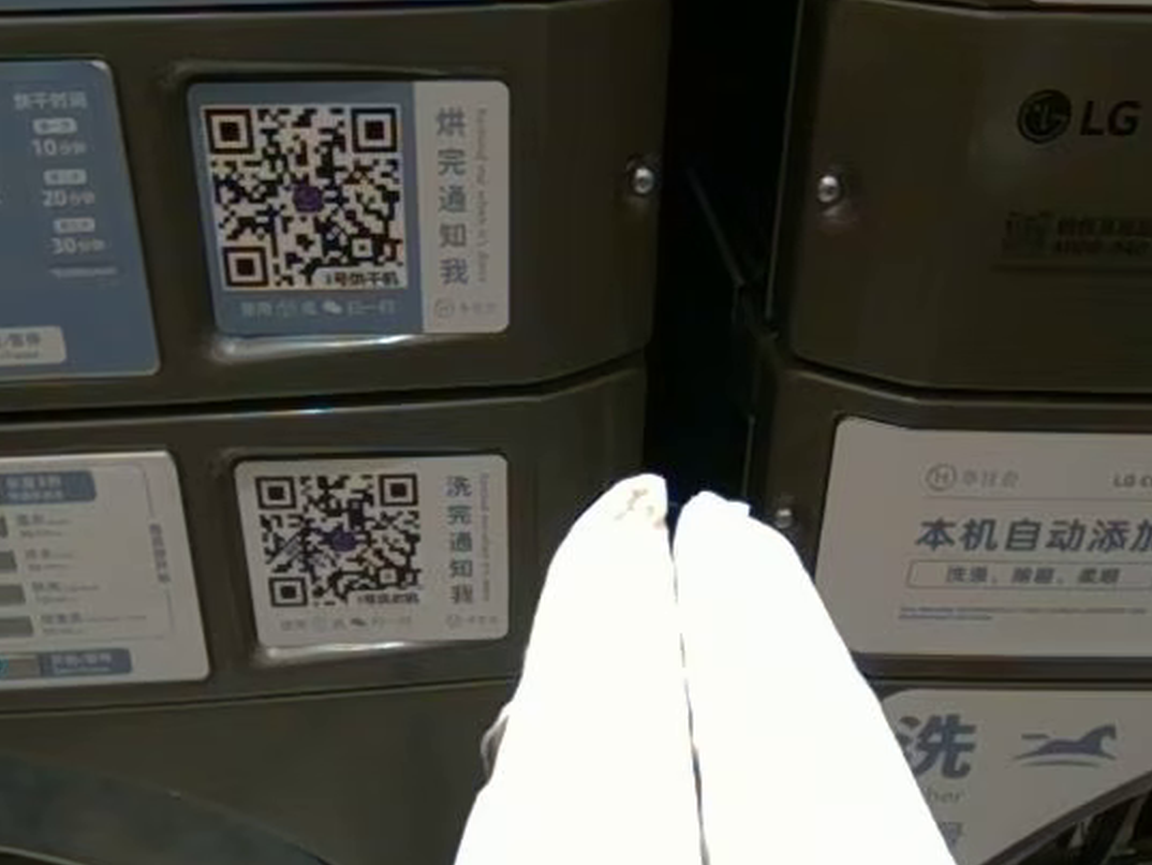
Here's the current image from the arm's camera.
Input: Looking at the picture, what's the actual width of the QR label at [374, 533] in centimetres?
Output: Something like 10.1 cm.
